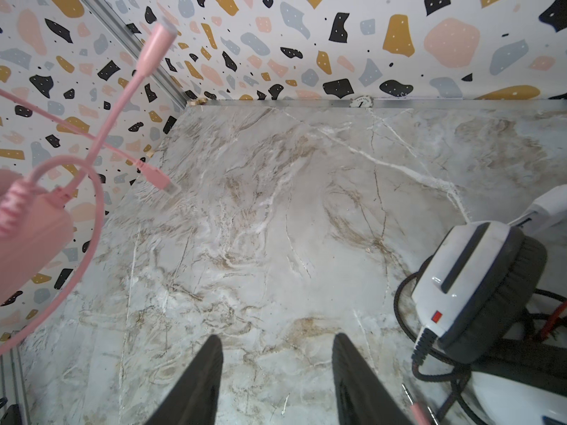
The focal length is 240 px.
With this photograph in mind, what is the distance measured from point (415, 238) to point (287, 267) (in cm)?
15.8

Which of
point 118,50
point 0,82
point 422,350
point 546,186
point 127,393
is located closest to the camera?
point 422,350

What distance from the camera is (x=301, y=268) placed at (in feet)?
1.036

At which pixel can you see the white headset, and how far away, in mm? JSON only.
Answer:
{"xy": [476, 280], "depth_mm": 153}

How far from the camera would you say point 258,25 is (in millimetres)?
407

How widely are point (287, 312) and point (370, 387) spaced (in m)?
0.241

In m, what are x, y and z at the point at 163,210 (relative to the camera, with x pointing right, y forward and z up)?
(-0.266, 0.518, 0.004)

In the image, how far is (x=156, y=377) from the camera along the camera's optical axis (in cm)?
34.0

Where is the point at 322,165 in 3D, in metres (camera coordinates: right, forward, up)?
(0.060, 0.376, 0.069)

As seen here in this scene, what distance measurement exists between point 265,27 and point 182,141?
0.342m

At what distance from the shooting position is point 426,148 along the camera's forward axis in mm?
313

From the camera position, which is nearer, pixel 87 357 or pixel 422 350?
pixel 422 350

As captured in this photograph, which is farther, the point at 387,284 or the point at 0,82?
the point at 0,82

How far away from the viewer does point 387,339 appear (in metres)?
0.242

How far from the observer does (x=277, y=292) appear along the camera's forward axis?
316mm

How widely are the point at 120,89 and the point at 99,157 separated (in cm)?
18.2

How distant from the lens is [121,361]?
1.251 ft

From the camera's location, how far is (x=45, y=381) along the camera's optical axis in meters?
0.444
